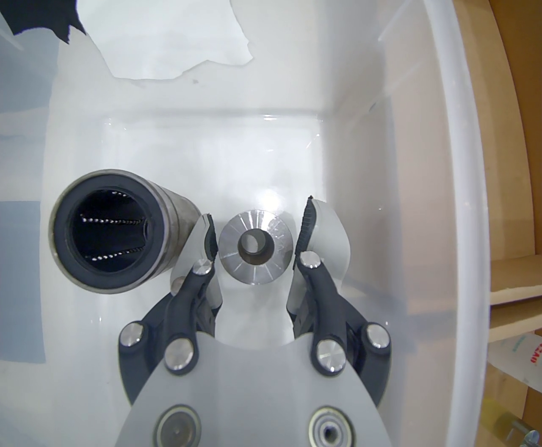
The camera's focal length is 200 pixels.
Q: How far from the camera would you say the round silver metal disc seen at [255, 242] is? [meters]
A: 0.107 meters
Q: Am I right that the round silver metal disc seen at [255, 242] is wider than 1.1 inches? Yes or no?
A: Yes
